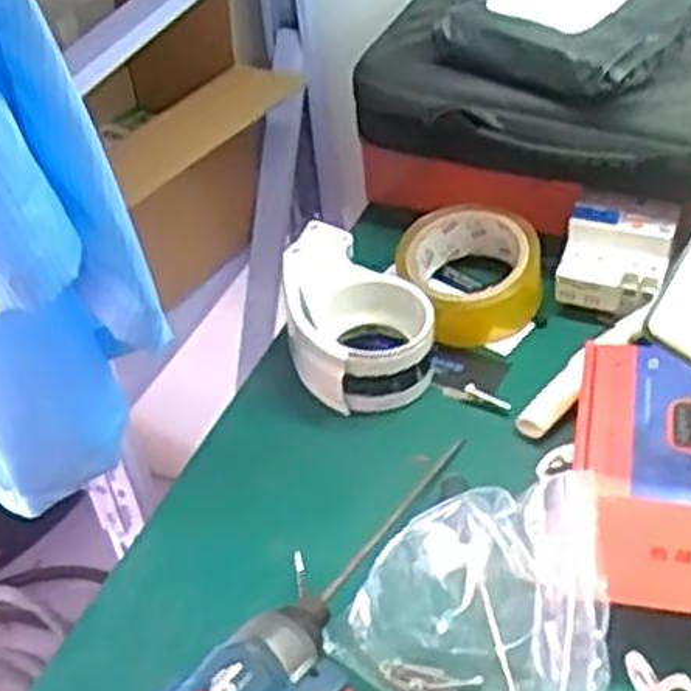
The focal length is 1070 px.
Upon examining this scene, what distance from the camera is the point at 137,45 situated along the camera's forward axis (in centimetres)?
78.4

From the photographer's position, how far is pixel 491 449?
700 mm

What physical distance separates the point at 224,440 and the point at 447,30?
1.071 feet

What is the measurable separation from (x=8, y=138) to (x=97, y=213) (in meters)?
0.063

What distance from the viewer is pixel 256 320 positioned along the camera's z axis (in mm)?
1120

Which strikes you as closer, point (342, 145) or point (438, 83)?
point (438, 83)

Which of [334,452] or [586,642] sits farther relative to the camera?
[334,452]

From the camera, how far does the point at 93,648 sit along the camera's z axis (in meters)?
0.616

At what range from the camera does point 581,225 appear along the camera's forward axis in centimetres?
77.2

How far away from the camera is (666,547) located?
22.31 inches

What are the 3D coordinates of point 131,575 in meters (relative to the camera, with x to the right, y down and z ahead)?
(-0.132, 0.142, 0.656)

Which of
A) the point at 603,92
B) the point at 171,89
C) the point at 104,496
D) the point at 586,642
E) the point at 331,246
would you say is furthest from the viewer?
the point at 171,89

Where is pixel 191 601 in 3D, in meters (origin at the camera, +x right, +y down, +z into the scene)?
(-0.093, 0.154, 0.641)

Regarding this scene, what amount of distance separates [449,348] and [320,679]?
1.013 ft

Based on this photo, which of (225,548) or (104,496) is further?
(104,496)

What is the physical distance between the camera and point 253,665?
1.718ft

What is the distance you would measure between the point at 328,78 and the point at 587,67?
1.294 ft

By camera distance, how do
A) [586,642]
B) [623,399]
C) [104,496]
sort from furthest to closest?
[104,496], [623,399], [586,642]

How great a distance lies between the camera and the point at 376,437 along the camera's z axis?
72.9 cm

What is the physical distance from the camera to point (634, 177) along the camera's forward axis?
0.754 meters

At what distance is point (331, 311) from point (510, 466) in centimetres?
16.6

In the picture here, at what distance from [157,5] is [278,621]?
1.545 ft

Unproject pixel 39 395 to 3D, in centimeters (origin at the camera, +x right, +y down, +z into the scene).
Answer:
(-18.9, 3.1, 65.9)
